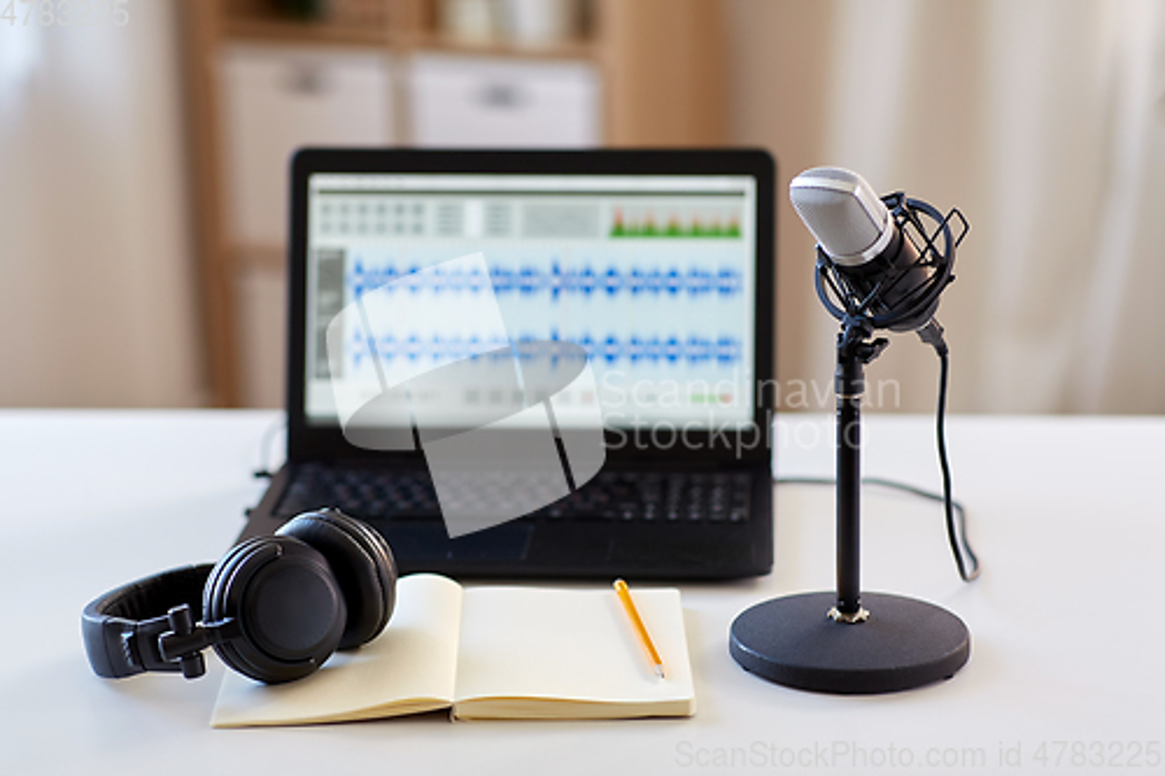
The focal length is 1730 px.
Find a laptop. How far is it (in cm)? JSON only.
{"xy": [544, 285], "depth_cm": 145.8}
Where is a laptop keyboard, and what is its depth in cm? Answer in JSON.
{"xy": [574, 506], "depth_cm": 131.8}
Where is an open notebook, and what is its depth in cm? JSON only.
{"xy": [488, 662], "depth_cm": 106.2}
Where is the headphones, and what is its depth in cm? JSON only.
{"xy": [252, 604], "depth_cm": 101.7}
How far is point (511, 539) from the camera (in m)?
1.26
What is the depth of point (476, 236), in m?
1.47
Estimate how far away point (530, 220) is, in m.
1.46
